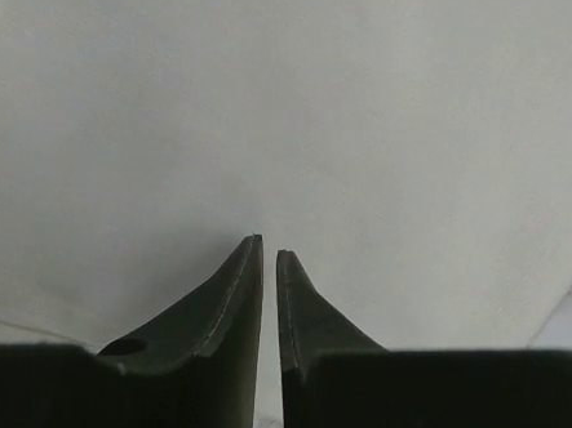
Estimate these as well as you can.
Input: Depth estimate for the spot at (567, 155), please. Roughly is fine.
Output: 8 inches
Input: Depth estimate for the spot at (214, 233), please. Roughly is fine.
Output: 6 inches
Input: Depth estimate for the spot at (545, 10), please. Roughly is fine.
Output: 7 inches
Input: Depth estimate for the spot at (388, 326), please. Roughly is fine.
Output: 8 inches
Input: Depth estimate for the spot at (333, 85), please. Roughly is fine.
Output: 6 inches
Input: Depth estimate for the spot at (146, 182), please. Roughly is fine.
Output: 6 inches
